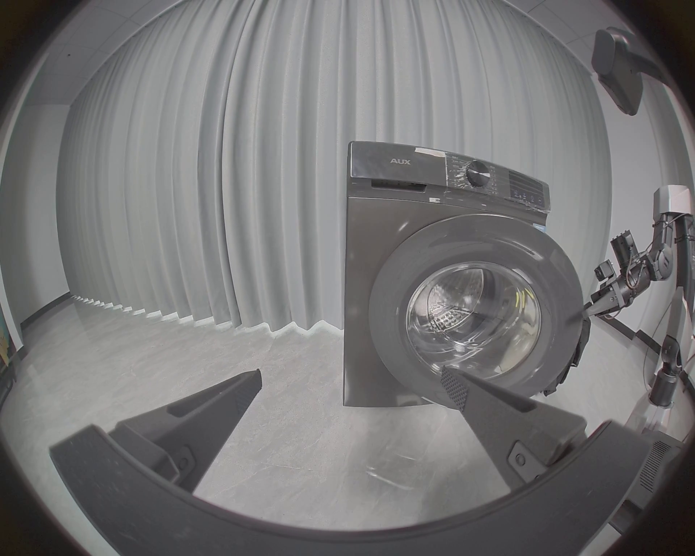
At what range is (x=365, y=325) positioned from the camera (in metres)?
0.479

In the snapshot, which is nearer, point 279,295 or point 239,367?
point 239,367

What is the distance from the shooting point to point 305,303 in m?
1.025

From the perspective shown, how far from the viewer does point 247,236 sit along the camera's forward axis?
0.925m

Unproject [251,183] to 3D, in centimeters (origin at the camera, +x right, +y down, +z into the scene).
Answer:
(-48.0, -47.0, 82.0)

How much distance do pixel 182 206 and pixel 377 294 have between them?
1.170 metres

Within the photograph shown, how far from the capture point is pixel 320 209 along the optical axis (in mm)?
889

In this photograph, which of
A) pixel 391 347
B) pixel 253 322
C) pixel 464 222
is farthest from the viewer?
pixel 253 322

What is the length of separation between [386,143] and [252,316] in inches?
43.35

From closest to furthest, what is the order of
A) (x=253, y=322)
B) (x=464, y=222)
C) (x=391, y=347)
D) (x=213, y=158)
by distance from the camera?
(x=464, y=222) < (x=391, y=347) < (x=213, y=158) < (x=253, y=322)

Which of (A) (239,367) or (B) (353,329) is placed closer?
(B) (353,329)

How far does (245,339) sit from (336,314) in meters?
0.555

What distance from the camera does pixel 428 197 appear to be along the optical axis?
369 millimetres

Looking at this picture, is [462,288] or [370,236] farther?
[462,288]

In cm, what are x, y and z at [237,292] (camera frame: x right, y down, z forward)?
(-62.6, 8.6, 98.0)

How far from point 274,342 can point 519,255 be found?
111.5 centimetres

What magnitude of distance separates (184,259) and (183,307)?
0.375m

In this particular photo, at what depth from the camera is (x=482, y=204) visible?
1.198ft

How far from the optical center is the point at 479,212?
373 mm

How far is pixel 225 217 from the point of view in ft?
2.731

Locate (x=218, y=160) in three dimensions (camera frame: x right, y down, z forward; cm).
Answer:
(-64.0, -58.2, 72.6)

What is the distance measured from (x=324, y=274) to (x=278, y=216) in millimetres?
389

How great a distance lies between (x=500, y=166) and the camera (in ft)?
1.111
